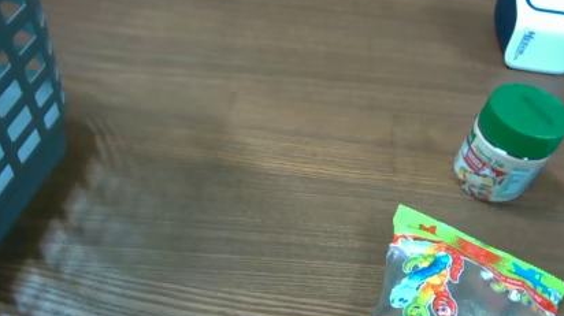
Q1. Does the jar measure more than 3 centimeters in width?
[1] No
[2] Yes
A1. [2] Yes

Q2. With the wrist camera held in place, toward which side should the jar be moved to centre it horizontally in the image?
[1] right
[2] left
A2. [2] left

